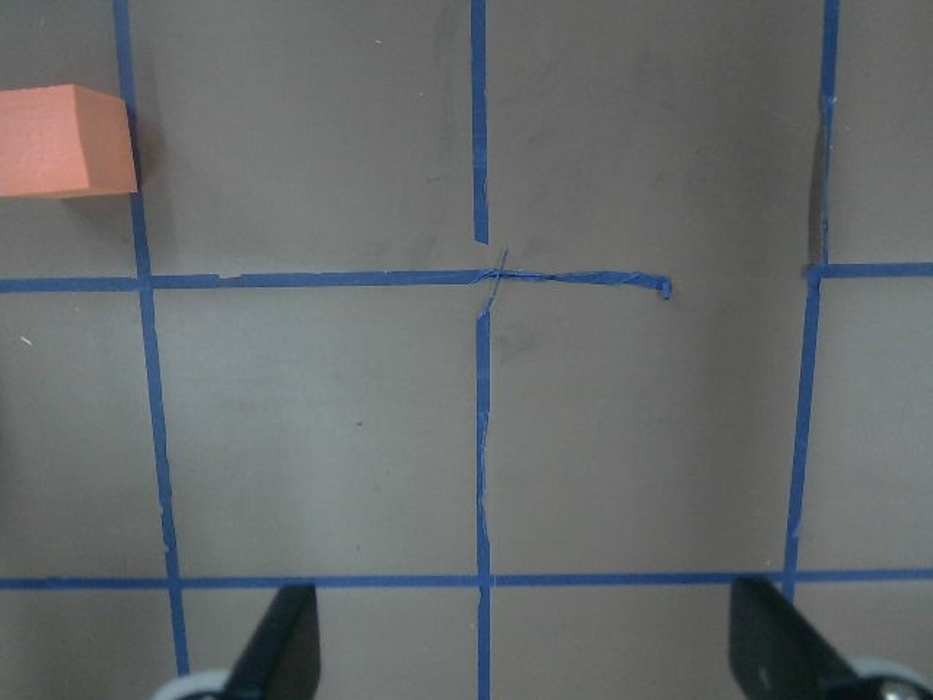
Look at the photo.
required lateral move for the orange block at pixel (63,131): left
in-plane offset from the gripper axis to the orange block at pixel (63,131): left by 265 millimeters, up by 164 millimeters
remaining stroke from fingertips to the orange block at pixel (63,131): 278 millimeters
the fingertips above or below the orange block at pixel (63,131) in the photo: below
